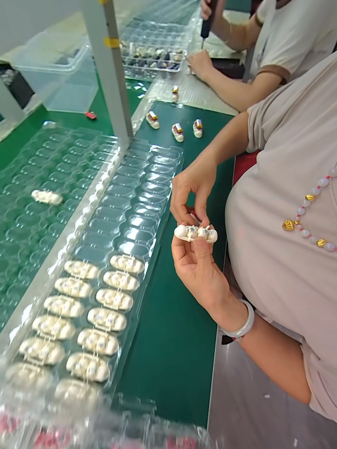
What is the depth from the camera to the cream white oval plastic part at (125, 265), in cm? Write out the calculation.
Opposite edges: (110, 259), (144, 267)
Real span parallel to the image plane ~ 6.6 cm
Span in pixels = sqrt((144 - 110)**2 + (267 - 259)**2) = 35 px
Focal length ~ 160 px
Distance from the camera = focal length * real span / span in pixels = 160 * 6.6 / 35 = 30.2 cm
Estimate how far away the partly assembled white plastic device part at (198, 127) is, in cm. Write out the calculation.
Opposite edges: (197, 119), (197, 138)
Real span parallel to the image plane ~ 5.8 cm
Span in pixels = 138 - 119 = 19 px
Distance from the camera = focal length * real span / span in pixels = 160 * 5.8 / 19 = 48.8 cm
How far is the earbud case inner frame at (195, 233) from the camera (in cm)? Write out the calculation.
Opposite edges: (173, 232), (217, 235)
Real span parallel to the image plane ~ 6.4 cm
Span in pixels = sqrt((217 - 173)**2 + (235 - 232)**2) = 44 px
Distance from the camera = focal length * real span / span in pixels = 160 * 6.4 / 44 = 23.3 cm
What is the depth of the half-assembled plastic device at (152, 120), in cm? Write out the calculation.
Opposite edges: (147, 112), (158, 128)
Real span parallel to the image plane ~ 6.0 cm
Span in pixels = sqrt((158 - 147)**2 + (128 - 112)**2) = 19 px
Distance from the camera = focal length * real span / span in pixels = 160 * 6.0 / 19 = 50.5 cm
